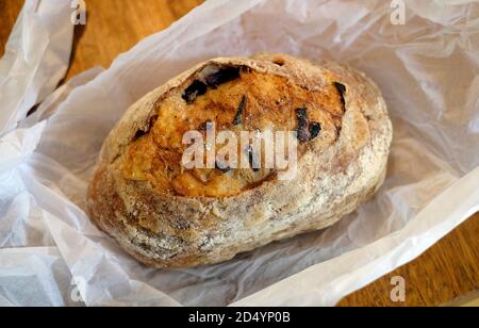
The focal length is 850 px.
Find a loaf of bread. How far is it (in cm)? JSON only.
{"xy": [253, 191], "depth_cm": 63.5}
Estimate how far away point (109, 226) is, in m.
0.670
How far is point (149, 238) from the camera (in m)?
0.656
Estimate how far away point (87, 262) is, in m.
0.667
